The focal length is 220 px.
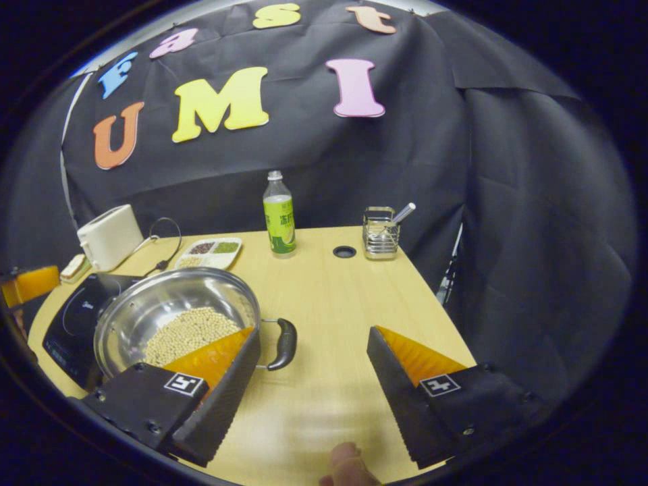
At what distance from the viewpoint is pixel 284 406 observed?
0.182 metres

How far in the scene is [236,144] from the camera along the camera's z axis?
0.614 metres

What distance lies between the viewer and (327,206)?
0.753 m

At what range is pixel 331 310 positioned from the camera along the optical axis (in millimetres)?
341

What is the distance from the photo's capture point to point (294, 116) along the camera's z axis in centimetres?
59.2

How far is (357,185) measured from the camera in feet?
2.370

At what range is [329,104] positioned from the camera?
22.67 inches

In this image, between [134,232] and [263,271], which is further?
[134,232]

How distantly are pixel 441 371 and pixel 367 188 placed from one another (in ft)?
2.351

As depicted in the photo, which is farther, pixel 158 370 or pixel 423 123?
pixel 423 123

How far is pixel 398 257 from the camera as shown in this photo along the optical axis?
479 mm

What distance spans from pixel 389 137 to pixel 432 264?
62.6 cm

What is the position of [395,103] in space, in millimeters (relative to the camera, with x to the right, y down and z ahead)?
(253, -544, 569)

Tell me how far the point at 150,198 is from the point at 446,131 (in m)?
1.155

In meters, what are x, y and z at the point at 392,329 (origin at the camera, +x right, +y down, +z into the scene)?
(0.106, 0.148, 0.294)

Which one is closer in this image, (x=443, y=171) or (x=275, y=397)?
(x=275, y=397)

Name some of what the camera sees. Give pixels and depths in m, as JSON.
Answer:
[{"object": "pot", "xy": [163, 300], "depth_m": 0.294}]

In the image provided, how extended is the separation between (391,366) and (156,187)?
2.955 ft
